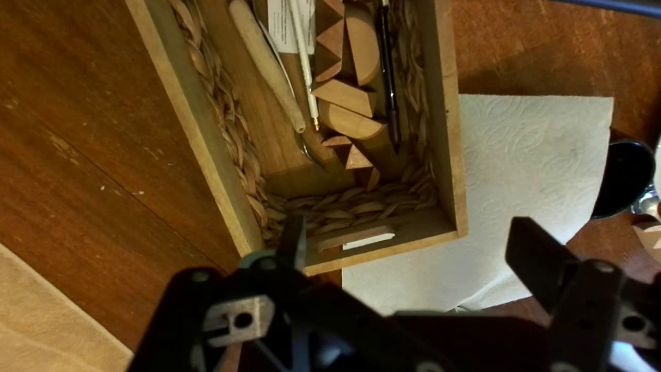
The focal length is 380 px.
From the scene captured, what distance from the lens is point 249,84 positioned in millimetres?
360

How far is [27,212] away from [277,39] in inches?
13.34

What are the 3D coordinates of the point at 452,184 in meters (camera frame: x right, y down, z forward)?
(0.095, -0.002, 0.305)

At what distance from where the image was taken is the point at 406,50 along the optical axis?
32.8 centimetres

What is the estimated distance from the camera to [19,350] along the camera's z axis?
506mm

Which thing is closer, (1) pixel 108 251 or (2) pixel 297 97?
(2) pixel 297 97

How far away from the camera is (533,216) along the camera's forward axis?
371 millimetres

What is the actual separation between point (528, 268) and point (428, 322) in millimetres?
69

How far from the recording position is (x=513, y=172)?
1.227ft

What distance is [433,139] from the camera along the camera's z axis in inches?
12.89

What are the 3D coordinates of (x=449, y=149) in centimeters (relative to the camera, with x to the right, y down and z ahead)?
(8.7, -2.9, 28.4)

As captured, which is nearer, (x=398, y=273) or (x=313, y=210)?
(x=313, y=210)

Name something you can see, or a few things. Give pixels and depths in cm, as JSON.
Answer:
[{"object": "slimmer black pen", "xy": [387, 67], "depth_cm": 34.8}]

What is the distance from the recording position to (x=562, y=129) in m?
0.316

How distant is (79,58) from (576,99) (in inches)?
17.10

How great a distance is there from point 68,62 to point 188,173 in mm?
146

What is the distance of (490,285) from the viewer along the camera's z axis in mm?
468
